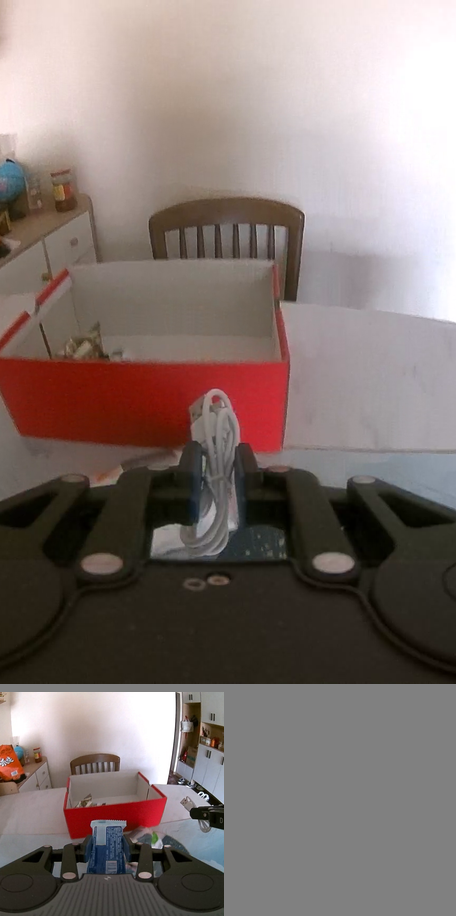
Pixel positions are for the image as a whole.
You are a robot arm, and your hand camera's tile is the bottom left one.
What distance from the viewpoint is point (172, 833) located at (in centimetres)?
36.7

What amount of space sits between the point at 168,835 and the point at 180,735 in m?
2.935

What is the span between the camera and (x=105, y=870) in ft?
0.372

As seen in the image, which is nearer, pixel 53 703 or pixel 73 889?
pixel 73 889

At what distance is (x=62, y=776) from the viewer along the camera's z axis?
1185 millimetres

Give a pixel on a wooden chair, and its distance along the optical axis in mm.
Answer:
(95, 764), 1150 mm

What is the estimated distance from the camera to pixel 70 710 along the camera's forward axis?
85.3cm

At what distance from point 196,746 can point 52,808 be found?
296.2 cm

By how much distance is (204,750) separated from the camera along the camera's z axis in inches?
69.73

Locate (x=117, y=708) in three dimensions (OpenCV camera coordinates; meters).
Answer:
(0.058, -0.841, 0.900)

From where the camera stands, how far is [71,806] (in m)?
0.430

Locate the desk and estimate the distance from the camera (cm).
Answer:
[27,816], 41.8 cm

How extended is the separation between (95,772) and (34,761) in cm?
61.5

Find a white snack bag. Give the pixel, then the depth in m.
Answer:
[157,843], 0.299 m

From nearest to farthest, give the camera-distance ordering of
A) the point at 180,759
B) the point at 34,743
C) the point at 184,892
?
1. the point at 184,892
2. the point at 34,743
3. the point at 180,759

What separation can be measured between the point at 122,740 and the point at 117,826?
1.111 m

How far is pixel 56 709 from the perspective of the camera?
81.9cm

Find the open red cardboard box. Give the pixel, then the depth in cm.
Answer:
(115, 812), 31.9 cm

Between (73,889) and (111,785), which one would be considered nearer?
(73,889)

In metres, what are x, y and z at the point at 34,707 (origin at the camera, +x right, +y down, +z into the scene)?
(-0.674, -0.873, 0.752)

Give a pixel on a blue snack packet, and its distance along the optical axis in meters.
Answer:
(106, 847), 0.136 meters

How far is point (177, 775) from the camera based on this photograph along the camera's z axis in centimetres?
277.2
